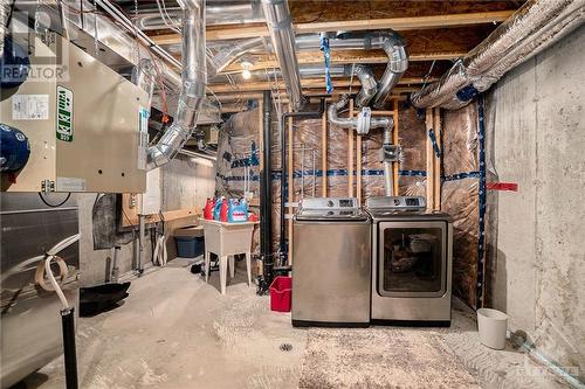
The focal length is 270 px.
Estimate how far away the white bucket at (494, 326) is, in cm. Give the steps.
Edge pixels: (492, 308), (492, 348)
Actual size ≈ 30.7 cm
Size in the image = 348 - 308 = 40 px
Depth = focal length × actual size / size in the image = 270 × 30.7 / 40 = 207.2 cm
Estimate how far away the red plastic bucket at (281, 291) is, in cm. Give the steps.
Edge pixels: (280, 275), (279, 312)
Actual size ≈ 36.7 cm
Size in the image = √((280 - 279)² + (312 - 275)²) = 37 px
Depth = focal length × actual size / size in the image = 270 × 36.7 / 37 = 267.8 cm
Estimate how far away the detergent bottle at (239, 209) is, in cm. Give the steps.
Edge pixels: (238, 199), (238, 222)
Actual size ≈ 28.1 cm
Size in the image = 222 - 199 = 23 px
Depth = focal length × actual size / size in the image = 270 × 28.1 / 23 = 329.9 cm
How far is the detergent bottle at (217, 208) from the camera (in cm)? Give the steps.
Edge pixels: (219, 197), (215, 220)
Actual size ≈ 28.1 cm
Size in the image = √((219 - 215)² + (220 - 197)²) = 23 px
Depth = focal length × actual size / size in the image = 270 × 28.1 / 23 = 329.9 cm
